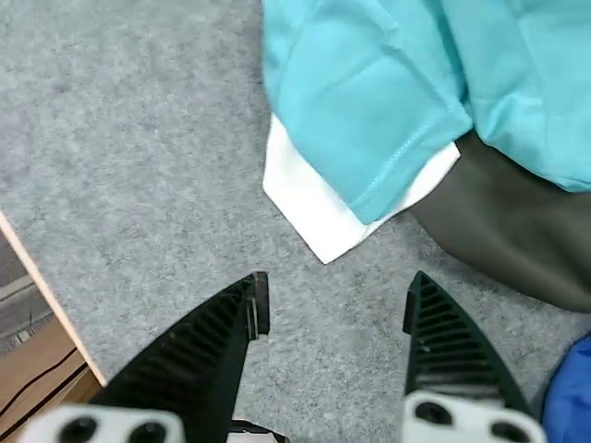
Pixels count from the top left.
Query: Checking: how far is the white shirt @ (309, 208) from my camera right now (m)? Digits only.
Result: 0.255
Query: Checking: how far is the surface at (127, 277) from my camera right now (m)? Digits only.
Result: 0.265
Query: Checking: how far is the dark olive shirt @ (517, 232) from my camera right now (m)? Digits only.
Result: 0.251
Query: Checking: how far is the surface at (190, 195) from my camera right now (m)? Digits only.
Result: 0.255
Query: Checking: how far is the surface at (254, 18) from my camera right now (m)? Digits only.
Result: 0.237
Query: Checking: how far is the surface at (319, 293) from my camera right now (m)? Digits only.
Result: 0.265
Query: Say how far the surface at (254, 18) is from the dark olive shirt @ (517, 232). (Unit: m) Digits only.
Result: 0.197
